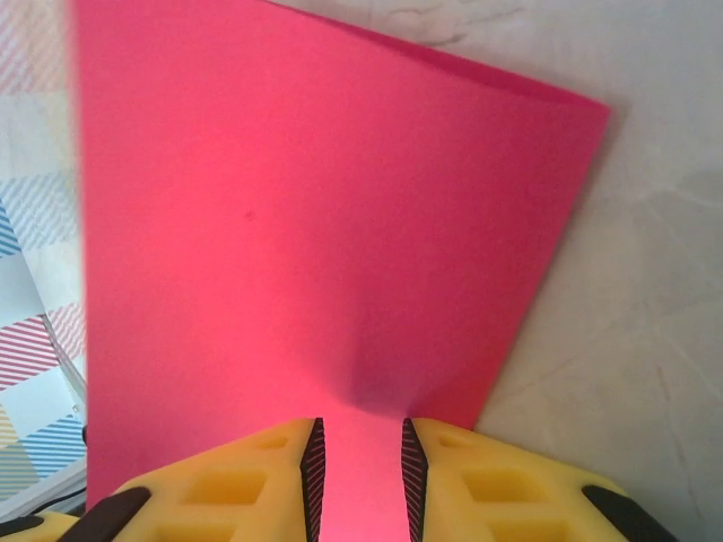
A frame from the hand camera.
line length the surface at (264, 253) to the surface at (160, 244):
4 centimetres.
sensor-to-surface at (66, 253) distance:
31 centimetres.
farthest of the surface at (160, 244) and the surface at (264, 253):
The surface at (160, 244).
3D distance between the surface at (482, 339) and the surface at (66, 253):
33 centimetres.
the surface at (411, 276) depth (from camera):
8 centimetres.
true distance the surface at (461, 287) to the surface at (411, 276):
1 centimetre.
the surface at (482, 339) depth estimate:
7 centimetres.
